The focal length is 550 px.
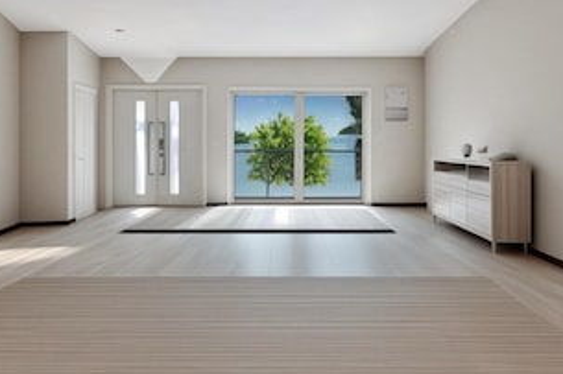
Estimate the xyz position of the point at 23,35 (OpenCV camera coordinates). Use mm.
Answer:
(-3437, -2009, 6895)

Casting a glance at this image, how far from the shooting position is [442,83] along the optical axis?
7.93 meters

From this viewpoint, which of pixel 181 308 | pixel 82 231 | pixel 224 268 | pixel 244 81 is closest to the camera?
pixel 181 308

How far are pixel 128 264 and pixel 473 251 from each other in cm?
338

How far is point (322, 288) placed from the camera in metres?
4.27

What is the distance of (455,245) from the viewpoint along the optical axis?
5943 millimetres

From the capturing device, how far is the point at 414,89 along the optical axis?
28.9 ft

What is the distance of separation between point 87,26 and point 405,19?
13.6 feet

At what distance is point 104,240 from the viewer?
6124mm

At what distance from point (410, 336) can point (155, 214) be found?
210 inches

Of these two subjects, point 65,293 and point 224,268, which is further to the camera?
point 224,268

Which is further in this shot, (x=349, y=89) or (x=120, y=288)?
(x=349, y=89)

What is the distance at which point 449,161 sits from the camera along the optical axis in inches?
262

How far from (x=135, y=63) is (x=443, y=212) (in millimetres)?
5085

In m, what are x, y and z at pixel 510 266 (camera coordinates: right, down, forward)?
(2.02, 0.68, 5.09)

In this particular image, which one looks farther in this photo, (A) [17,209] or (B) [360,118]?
(B) [360,118]

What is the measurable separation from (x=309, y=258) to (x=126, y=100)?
190 inches

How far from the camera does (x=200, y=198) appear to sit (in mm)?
8813

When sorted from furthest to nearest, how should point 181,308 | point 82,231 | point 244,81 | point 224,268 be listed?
point 244,81 → point 82,231 → point 224,268 → point 181,308

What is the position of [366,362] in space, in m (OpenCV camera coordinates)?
(0.43, 0.88, 2.94)

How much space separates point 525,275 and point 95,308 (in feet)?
11.3

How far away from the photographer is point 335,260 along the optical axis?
5.20 m

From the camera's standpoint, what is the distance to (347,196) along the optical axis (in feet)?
30.7
